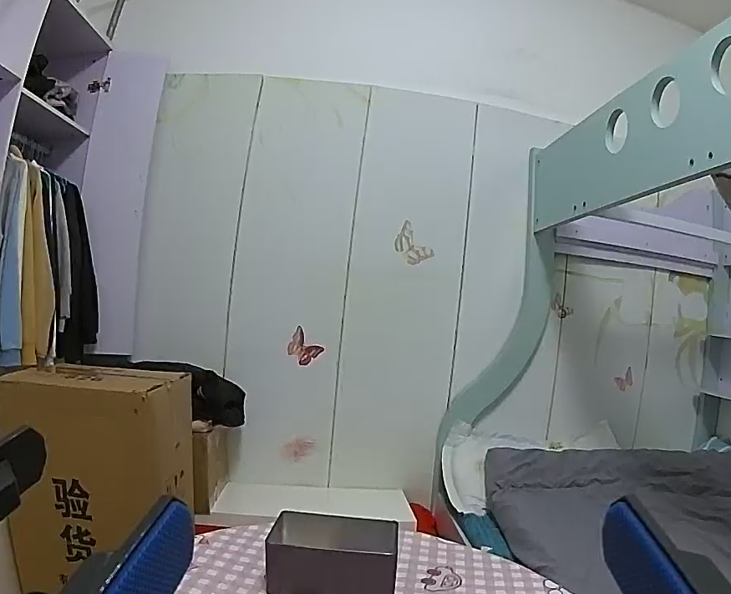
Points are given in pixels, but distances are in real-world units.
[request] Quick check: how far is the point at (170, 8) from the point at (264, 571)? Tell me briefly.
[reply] Just about 204.3 cm.
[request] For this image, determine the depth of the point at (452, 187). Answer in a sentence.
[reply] I'd estimate 178.6 cm.
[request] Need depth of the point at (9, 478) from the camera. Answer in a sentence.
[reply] Its depth is about 10.9 cm.
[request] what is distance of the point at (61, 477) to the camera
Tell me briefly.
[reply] Estimated at 98.4 cm.
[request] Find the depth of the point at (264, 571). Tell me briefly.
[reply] Roughly 54.0 cm from the viewpoint.
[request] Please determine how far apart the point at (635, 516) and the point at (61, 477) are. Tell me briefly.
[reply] Straight line: 122.3 cm.
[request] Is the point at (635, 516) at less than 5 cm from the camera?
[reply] No
